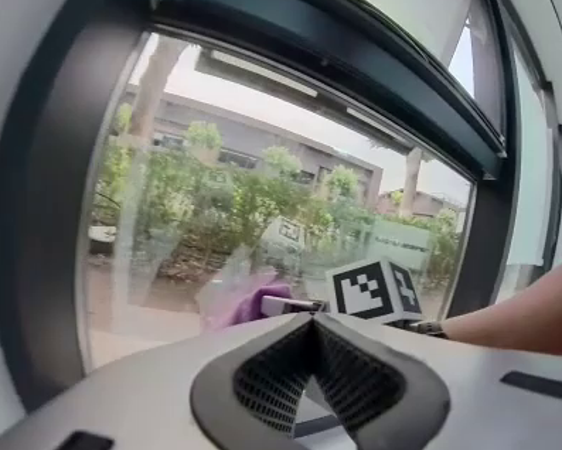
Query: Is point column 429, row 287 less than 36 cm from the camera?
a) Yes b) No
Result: b) No
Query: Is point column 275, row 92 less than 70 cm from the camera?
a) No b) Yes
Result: b) Yes
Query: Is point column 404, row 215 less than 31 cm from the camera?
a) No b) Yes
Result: a) No
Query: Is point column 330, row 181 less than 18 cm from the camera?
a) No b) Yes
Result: a) No
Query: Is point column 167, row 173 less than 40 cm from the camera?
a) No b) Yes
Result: b) Yes
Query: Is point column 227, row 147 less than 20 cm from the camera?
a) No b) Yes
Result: a) No
